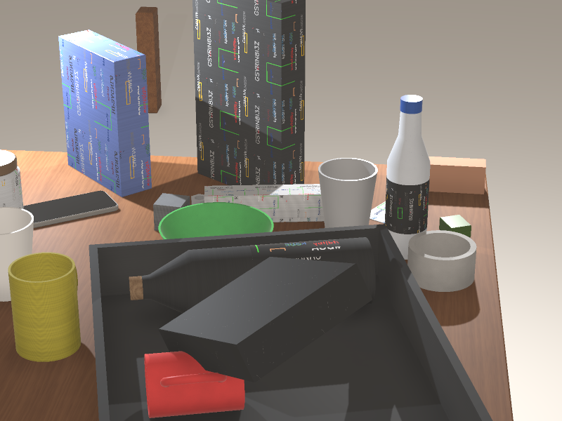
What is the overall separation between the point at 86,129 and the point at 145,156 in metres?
0.111

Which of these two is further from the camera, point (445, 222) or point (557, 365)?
point (557, 365)

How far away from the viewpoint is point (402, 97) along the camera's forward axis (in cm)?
175.6

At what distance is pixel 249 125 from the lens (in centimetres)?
198.2

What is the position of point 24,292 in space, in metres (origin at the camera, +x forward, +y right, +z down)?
(1.536, -0.306, 0.098)

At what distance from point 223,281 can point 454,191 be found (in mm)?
553

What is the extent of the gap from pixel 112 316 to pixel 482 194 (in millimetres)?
665

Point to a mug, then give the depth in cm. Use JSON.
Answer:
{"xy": [45, 306], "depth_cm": 154.1}

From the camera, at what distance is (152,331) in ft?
5.359

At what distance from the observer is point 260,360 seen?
4.400ft

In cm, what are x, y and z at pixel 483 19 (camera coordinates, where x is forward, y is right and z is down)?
(546.0, 85.9, -80.8)

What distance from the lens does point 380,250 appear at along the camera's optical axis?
5.721 feet

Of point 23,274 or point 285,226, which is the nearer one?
point 23,274

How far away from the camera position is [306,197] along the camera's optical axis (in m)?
1.918

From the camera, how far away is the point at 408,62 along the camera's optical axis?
493.8cm

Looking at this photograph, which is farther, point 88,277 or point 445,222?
point 445,222

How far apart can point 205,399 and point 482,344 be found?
0.384m

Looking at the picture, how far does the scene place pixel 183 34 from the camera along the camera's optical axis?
5.270 meters
